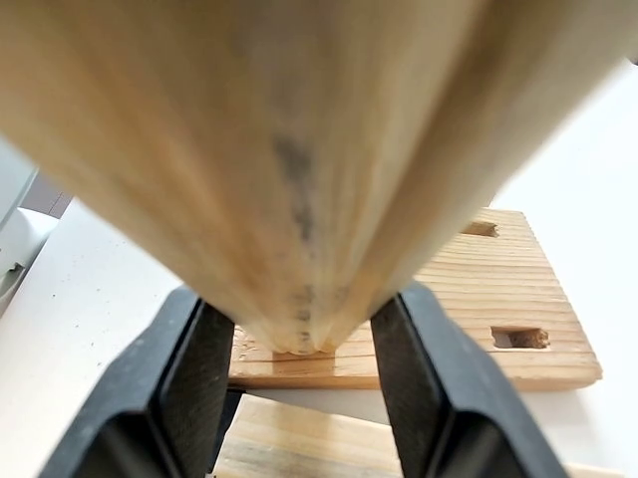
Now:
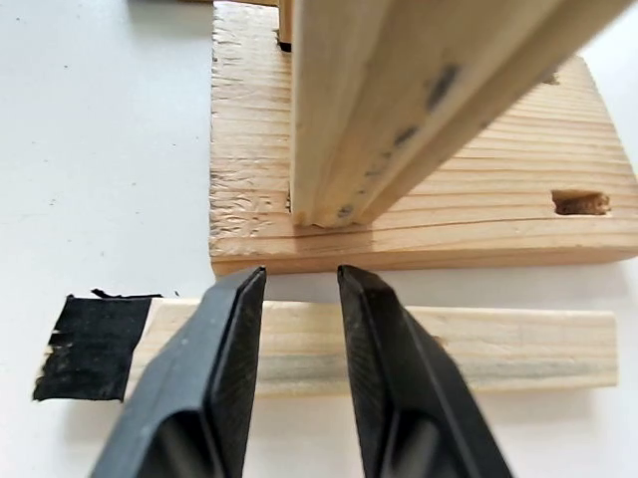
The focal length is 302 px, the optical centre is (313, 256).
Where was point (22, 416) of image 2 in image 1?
out of view
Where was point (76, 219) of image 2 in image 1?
hidden
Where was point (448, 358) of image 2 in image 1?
on the gripper
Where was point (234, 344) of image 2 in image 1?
on the gripper
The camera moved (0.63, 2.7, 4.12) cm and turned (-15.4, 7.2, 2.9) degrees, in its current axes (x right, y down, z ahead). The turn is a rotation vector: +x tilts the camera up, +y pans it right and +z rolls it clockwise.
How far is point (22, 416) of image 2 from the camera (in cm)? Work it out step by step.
Match in image 1: out of view, so can't triangulate
Depth by eye ≈ 10.0 cm
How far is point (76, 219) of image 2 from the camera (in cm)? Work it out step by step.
Match in image 1: hidden, so can't triangulate
Depth by eye ≈ 12.6 cm
